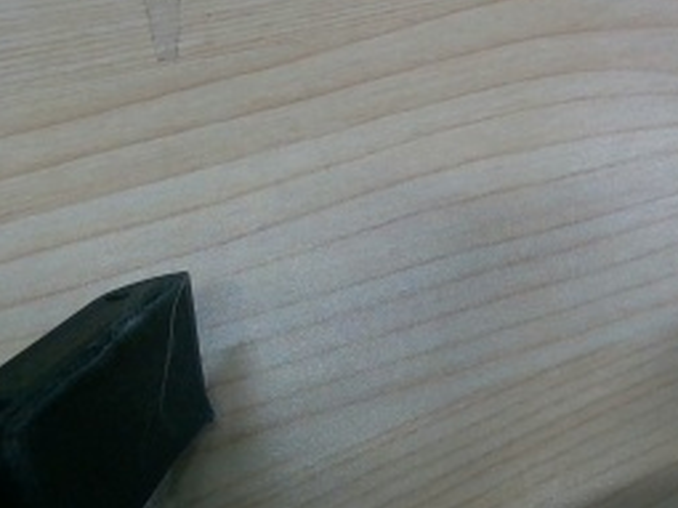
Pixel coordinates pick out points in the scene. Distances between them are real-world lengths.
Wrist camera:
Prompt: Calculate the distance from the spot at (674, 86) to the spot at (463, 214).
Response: Approximately 0.056 meters.

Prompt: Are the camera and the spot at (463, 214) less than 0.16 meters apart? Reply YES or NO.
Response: YES.

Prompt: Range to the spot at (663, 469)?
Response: Approximately 0.084 meters.

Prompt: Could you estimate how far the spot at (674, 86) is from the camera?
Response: Approximately 0.117 meters.

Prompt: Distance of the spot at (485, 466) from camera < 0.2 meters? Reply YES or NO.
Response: YES.

